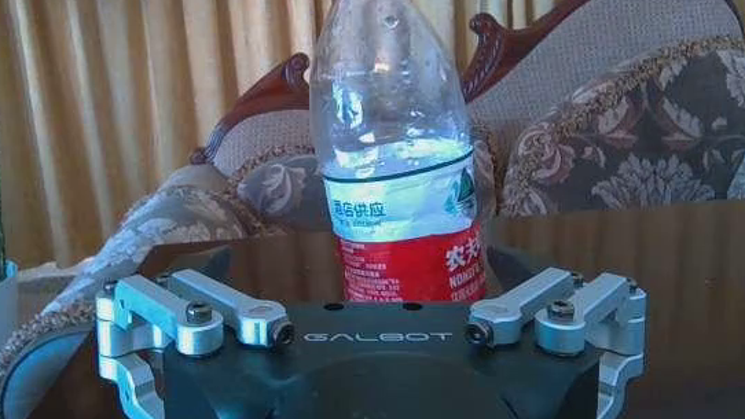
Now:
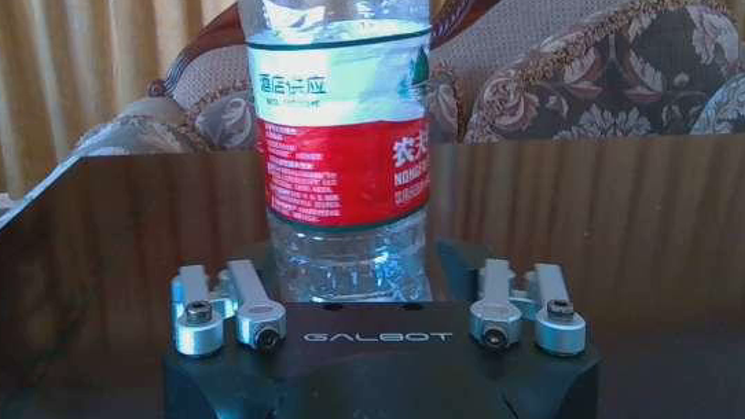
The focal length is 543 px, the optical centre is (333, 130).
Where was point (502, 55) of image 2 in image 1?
[534, 108]
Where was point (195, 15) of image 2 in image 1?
[232, 83]
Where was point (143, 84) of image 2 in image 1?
[184, 152]
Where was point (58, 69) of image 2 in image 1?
[102, 140]
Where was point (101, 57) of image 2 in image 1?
[142, 126]
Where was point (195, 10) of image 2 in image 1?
[232, 78]
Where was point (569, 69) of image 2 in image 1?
[603, 119]
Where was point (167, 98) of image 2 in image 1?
[208, 165]
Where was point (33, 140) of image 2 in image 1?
[79, 210]
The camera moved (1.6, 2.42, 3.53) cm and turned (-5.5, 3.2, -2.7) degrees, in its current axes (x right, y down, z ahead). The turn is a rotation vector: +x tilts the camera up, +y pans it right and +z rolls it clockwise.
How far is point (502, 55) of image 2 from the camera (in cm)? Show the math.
In image 1: (534, 108)
Lens distortion: small
With the camera's turn undone = (534, 108) rotated by (5.5, -3.2, 2.7) degrees = (504, 65)
Disparity in y = 65 - 55 = 10 px
Pixels from centre = 65 - 130 = -65 px
Depth = (focal length * move down - pixels from centre * move ahead) / disparity = (543 * 2.42 - (-65) * 3.53) / 10 = (1314.06 - (-229.45)) / 10 = 1543.51 / 10 = 154.4 cm
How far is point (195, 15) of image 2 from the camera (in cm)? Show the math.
In image 1: (232, 83)
Lens distortion: small
With the camera's turn undone = (232, 83) rotated by (5.5, -3.2, 2.7) degrees = (202, 23)
Disparity in y = 23 - 15 = 8 px, too small to triangulate
Depth: about 205.8 cm
